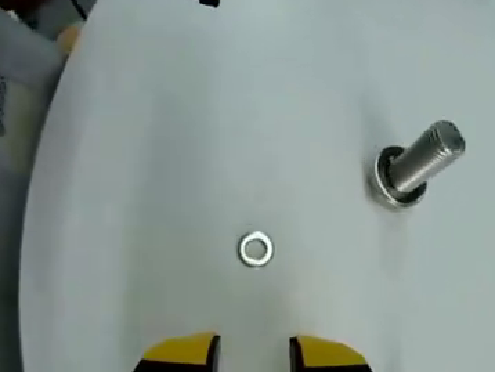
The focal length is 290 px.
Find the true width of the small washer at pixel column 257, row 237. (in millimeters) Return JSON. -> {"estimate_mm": 19}
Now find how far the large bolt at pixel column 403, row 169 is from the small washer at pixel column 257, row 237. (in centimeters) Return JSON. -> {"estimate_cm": 8.6}
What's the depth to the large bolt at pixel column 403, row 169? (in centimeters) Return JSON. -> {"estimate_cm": 13.5}
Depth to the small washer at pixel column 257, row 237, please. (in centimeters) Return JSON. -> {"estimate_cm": 15.9}
